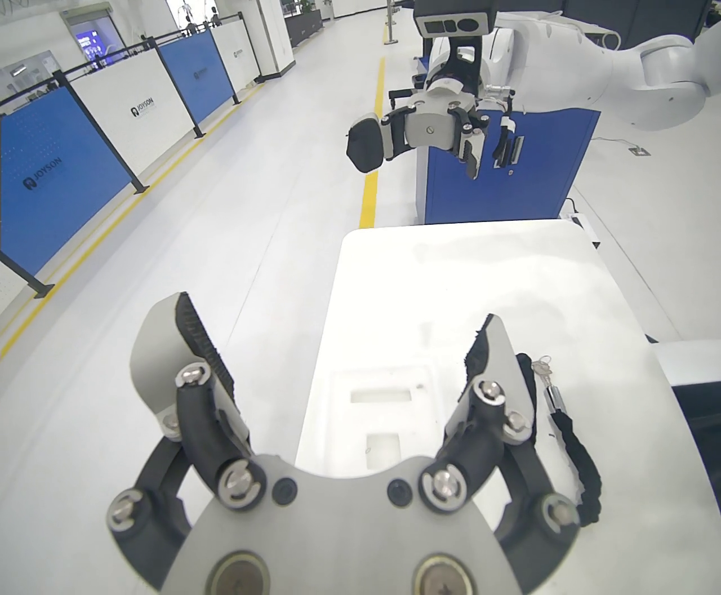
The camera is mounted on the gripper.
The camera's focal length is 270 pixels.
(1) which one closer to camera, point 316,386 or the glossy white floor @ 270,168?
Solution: The nearer one is point 316,386.
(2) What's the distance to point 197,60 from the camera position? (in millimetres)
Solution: Around 3460 mm.
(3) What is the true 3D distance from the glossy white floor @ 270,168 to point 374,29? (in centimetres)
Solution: Close to 617.0 cm.
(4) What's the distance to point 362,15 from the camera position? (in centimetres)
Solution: Roughly 641.2 cm.
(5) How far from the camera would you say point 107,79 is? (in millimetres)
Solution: About 2349 mm.
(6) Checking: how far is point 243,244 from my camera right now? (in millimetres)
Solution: 1863 mm.
